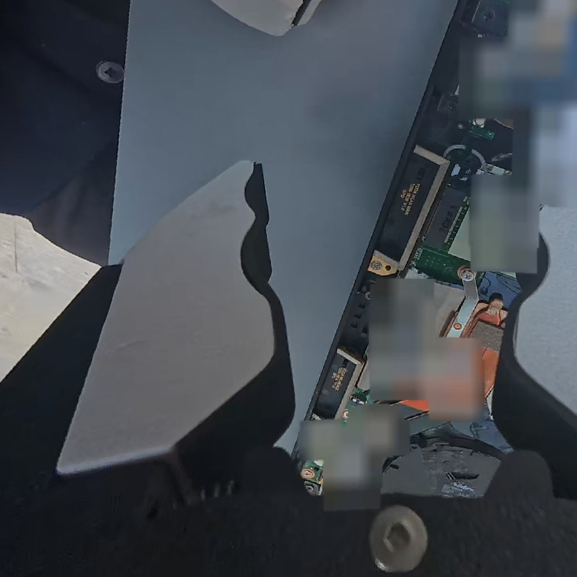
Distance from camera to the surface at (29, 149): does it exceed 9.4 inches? Yes.
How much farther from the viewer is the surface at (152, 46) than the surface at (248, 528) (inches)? 4.0 inches.
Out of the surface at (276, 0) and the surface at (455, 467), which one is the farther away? The surface at (455, 467).
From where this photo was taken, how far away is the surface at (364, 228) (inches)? 6.9 inches.
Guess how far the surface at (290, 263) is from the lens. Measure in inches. 7.7 inches.
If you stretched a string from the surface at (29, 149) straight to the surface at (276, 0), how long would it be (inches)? 9.6 inches.
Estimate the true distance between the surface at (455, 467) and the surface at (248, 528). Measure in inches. 7.2 inches.
